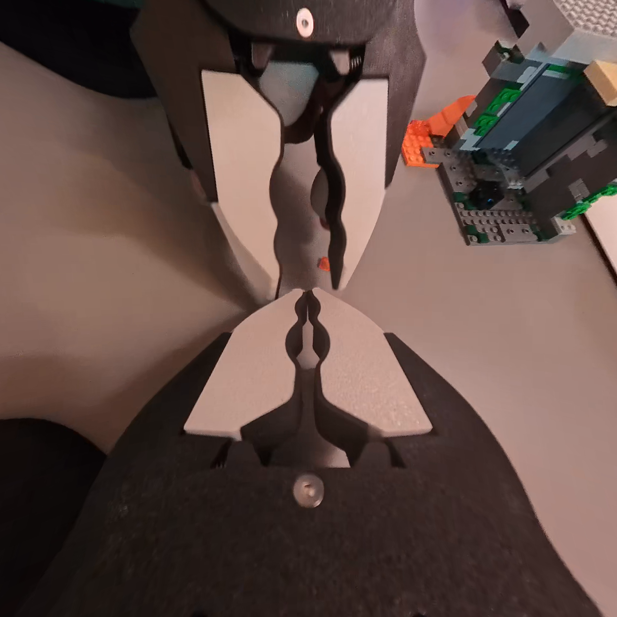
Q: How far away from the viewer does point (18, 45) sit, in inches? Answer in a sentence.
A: The estimated depth of point (18, 45) from the camera is 6.9 inches.
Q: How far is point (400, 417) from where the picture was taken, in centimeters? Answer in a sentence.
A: From the lens, point (400, 417) is about 6.7 centimeters away.
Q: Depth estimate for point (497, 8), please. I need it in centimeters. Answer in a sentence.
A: The camera sees point (497, 8) at a depth of 37.2 centimeters.
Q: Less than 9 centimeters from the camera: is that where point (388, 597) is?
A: Yes
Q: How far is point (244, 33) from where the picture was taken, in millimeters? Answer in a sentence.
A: From where the picture was taken, point (244, 33) is about 82 millimeters away.
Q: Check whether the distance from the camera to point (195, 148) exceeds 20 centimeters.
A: No
